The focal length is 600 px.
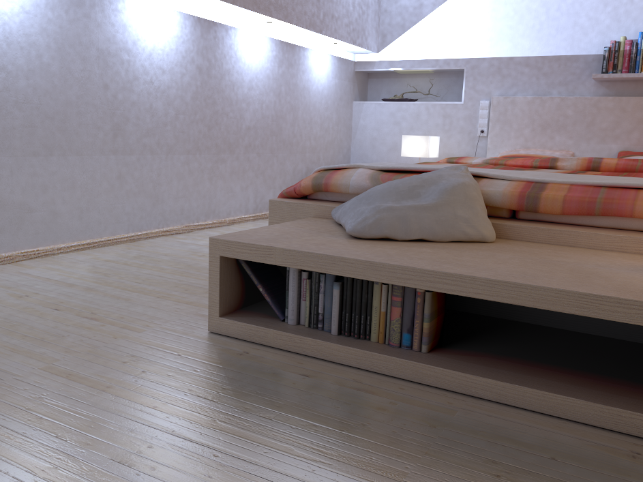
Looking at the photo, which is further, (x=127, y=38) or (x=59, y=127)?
(x=127, y=38)

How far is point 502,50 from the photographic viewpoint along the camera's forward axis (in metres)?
4.87

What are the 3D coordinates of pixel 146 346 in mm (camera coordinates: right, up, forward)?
(-510, -308, 1761)

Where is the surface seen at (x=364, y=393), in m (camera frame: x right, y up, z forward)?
(0.11, -0.38, 1.51)

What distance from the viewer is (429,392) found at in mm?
1531

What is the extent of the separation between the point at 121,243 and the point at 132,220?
15cm

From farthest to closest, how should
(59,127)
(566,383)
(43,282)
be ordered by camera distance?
(59,127) → (43,282) → (566,383)

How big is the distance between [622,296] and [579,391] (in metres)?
0.26

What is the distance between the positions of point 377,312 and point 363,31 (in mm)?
3909

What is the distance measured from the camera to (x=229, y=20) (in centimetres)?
389

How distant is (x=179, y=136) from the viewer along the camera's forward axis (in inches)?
142

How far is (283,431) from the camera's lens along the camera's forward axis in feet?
4.26

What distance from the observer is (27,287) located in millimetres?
2340

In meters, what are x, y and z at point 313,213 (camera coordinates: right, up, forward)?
(-0.03, 0.11, 2.41)

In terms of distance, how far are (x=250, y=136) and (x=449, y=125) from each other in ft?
6.07

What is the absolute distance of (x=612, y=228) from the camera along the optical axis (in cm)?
202

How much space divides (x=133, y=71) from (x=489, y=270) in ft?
8.00

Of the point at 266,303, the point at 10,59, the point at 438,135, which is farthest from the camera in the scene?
the point at 438,135

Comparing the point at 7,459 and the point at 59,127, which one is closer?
the point at 7,459

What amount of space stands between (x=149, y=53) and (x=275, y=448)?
2699 mm

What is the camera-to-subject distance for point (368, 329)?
5.65ft

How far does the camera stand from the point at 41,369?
156 centimetres

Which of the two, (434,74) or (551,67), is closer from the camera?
(551,67)
